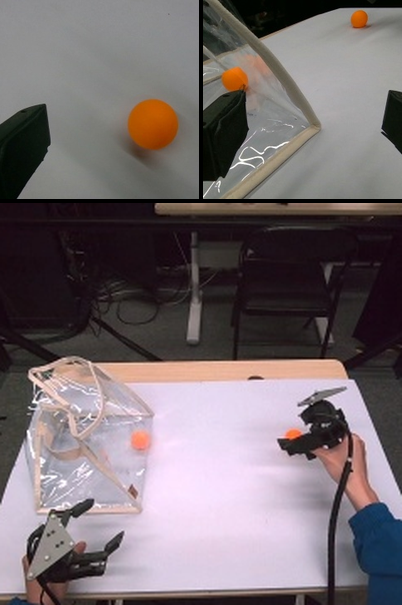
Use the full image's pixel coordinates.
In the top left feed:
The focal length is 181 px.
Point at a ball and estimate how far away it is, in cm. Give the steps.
Location: (153, 124)
Edge pixels: (141, 101), (162, 148)
Size in pixels = sqrt((162 - 141)**2 + (148 - 101)**2) = 51 px
Real size ~ 3.9 cm
Depth = focal length * real size / size in pixels = 181 * 3.9 / 51 = 13.8 cm
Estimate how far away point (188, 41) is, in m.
0.20
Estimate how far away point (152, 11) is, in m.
0.21
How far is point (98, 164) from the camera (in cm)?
15.0
